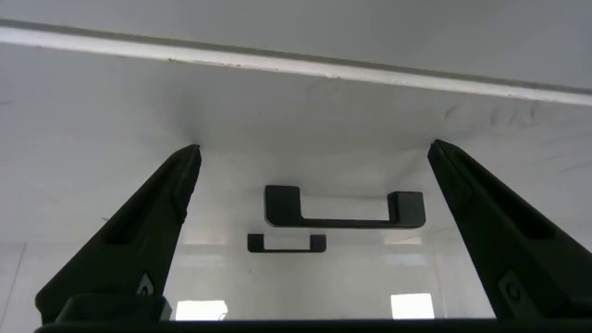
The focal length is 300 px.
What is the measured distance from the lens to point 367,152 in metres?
0.131

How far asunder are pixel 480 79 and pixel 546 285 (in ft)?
0.216

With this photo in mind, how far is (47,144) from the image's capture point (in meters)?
0.124

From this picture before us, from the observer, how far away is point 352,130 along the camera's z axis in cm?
11.8

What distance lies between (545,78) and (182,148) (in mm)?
135

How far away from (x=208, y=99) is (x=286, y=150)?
40 millimetres

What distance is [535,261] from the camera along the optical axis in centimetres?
7.5

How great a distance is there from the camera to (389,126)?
0.116 m

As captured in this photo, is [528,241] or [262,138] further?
[262,138]

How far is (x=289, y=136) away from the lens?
12.1 cm

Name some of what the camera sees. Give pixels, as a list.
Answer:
- drawer handle (345, 223)

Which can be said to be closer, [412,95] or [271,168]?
[412,95]

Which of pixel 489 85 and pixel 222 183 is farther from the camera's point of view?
pixel 222 183

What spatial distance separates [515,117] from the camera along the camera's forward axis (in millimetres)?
113

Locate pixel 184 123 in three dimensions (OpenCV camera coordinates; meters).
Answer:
(-0.041, -0.018, 0.113)

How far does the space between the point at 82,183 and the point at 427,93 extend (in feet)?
0.534

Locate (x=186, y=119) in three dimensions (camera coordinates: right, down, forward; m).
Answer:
(-0.040, -0.019, 0.112)

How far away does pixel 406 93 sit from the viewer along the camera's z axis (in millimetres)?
101
